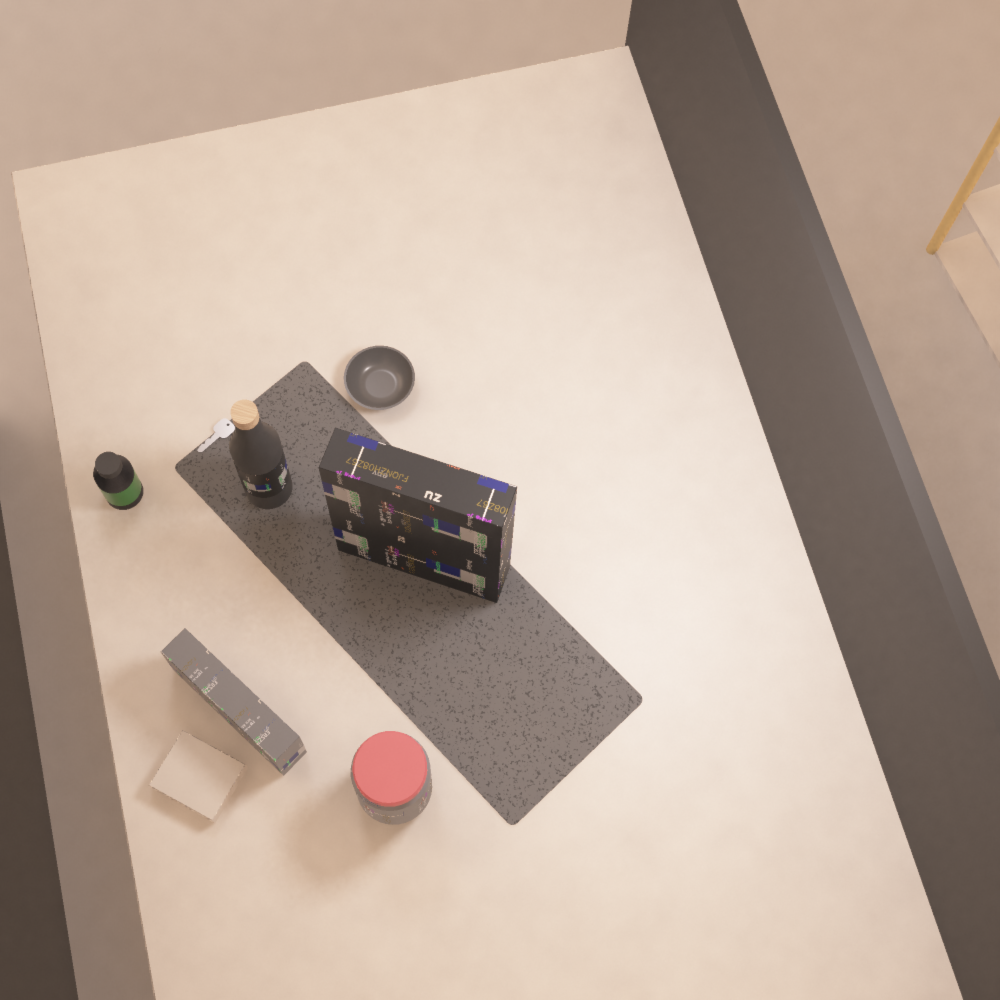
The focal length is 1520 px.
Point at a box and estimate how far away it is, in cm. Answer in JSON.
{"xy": [198, 776], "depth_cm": 175.5}
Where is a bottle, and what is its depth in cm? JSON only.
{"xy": [117, 481], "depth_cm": 182.4}
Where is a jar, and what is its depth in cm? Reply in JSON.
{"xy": [392, 777], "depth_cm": 165.9}
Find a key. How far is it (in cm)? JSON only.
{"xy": [219, 433], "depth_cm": 192.8}
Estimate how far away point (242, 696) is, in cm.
172.4
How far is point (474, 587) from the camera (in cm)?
183.0
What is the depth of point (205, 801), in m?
1.745
